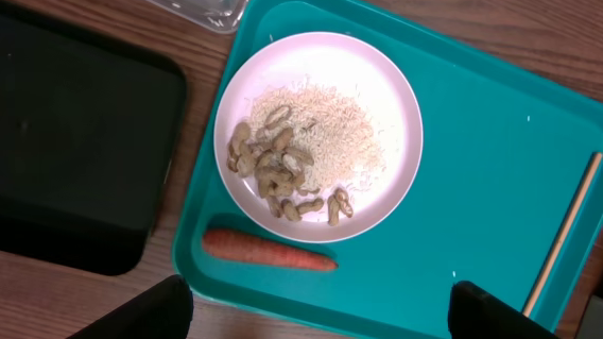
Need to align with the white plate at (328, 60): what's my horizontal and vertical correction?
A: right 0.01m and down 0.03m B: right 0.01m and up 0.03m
B
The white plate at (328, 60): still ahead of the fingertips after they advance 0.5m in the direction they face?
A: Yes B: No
B
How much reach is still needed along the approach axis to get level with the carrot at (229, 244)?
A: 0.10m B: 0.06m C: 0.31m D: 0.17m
D
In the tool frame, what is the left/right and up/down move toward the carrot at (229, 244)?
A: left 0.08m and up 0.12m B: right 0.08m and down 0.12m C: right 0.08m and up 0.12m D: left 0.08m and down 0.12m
D
